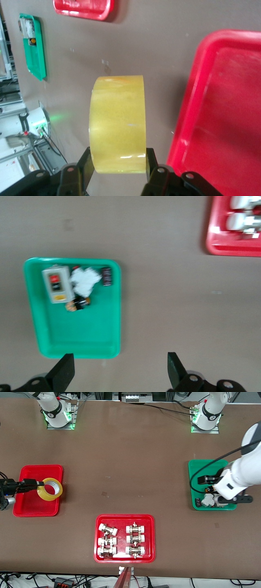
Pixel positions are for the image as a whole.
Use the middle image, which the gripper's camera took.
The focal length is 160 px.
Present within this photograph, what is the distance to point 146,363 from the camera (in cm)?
58.8

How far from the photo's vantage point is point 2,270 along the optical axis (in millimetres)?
457

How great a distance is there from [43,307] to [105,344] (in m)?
0.234

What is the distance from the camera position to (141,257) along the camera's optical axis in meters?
0.456

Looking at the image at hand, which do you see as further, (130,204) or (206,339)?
(206,339)

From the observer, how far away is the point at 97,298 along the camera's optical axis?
19.40 inches

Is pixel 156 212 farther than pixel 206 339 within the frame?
No

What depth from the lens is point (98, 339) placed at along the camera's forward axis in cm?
54.4

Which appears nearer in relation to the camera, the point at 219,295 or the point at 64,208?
the point at 64,208

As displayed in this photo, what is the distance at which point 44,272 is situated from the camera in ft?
1.352

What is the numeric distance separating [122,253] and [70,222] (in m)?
0.161

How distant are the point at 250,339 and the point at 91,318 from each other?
56.8cm

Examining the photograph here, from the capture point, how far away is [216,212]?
411 millimetres

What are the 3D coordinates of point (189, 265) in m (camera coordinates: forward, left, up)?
(0.468, -0.171, 0.089)

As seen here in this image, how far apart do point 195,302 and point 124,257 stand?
268mm

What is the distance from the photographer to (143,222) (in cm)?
42.5

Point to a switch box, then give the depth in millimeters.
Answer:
[57, 283], 423 millimeters

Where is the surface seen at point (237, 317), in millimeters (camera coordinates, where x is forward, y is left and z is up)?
(533, -358, -75)
